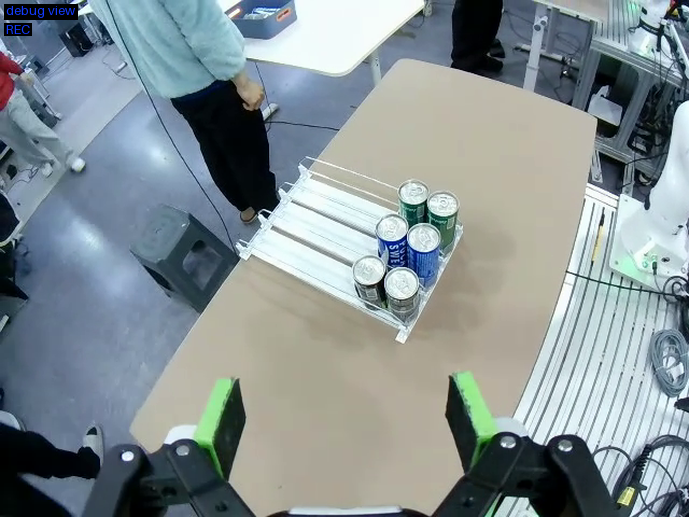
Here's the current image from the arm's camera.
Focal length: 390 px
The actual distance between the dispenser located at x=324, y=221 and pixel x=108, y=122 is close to 301 cm.
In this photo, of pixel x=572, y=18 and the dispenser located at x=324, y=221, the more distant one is pixel x=572, y=18.
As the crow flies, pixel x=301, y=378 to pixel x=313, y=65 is 93 cm.
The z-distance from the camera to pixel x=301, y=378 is 65 cm.
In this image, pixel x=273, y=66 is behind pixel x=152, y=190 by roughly 46 cm.
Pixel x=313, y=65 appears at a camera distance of 110 cm.
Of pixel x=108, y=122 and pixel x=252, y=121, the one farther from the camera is pixel x=108, y=122.
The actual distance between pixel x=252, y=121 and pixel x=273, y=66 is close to 169 cm.
